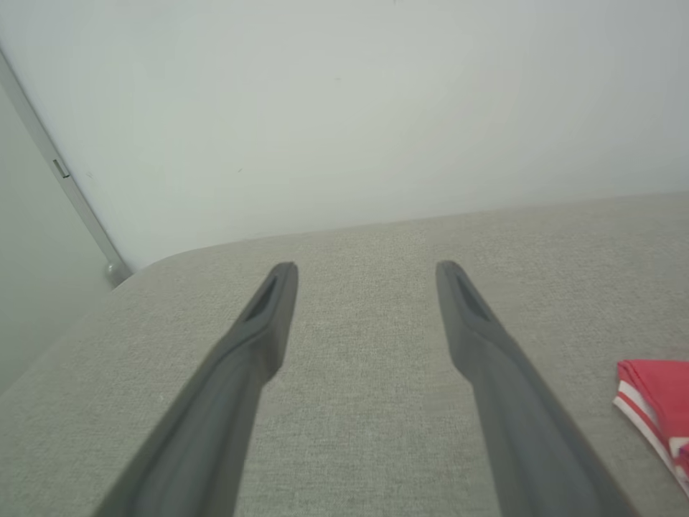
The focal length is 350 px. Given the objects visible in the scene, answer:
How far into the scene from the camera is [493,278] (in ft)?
0.974

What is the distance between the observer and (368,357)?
0.833 ft

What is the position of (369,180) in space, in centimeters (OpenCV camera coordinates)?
(4.8, -14.1, 62.5)

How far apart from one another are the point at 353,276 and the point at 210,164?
0.452 meters

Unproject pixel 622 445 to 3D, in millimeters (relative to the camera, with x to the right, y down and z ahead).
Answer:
(144, 98, 166)

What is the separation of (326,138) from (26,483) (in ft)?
1.760

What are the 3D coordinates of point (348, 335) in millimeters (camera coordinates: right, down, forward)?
(4, 60, 278)

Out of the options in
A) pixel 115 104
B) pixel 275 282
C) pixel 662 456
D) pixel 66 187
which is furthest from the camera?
pixel 66 187

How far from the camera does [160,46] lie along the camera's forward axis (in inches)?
22.41

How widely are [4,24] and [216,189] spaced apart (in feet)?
1.411

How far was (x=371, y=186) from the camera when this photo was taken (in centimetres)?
63.0

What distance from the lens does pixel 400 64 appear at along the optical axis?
1.698 feet

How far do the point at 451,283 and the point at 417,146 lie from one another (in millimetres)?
531

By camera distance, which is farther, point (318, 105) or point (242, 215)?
point (242, 215)

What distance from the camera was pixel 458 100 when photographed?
20.78 inches

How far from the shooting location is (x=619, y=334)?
0.709 feet

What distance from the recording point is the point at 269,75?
1.851 feet

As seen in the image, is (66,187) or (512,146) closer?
(512,146)

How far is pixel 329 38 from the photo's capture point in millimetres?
519

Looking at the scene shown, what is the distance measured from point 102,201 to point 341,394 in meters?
0.756

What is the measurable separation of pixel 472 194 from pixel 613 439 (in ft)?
1.604

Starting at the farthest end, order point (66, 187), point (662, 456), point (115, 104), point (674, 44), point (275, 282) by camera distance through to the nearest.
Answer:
point (66, 187), point (115, 104), point (674, 44), point (662, 456), point (275, 282)

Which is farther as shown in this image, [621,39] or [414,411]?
[621,39]
